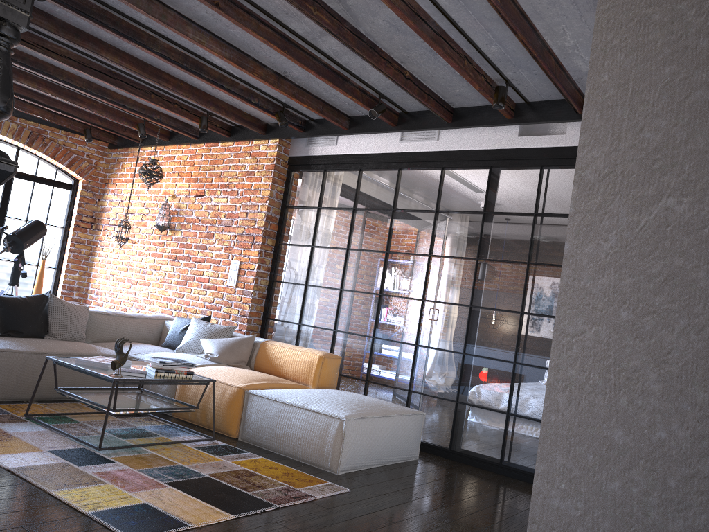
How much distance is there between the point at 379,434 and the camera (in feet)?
13.2

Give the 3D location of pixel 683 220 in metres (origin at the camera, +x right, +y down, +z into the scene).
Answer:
(0.31, -0.05, 0.58)

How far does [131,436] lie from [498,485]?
2.41m

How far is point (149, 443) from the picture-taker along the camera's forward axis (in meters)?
3.63

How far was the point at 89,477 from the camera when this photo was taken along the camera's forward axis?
2931mm

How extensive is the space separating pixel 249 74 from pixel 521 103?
6.66ft

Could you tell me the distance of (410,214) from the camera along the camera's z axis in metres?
5.28

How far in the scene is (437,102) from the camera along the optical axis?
469 centimetres

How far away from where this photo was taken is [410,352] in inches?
200

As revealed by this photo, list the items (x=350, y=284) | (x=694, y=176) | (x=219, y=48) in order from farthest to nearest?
(x=350, y=284) → (x=219, y=48) → (x=694, y=176)

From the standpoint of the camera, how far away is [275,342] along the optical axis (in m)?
5.32

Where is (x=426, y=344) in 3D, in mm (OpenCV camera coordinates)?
(583, 607, 4996)

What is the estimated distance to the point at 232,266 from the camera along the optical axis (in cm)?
613

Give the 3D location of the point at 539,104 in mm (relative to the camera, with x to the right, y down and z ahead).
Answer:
(1351, -1204, 4480)

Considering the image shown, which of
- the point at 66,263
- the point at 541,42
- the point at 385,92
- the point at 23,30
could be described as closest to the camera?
the point at 23,30

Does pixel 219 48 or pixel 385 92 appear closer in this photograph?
pixel 219 48

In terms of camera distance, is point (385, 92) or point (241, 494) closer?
point (241, 494)

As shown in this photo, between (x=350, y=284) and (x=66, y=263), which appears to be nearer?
(x=350, y=284)

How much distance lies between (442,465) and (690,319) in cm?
416

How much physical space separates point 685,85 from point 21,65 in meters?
5.76

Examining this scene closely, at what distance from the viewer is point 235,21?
3711 millimetres

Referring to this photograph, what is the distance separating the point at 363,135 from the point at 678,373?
17.3 feet

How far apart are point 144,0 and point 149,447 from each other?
2709 mm
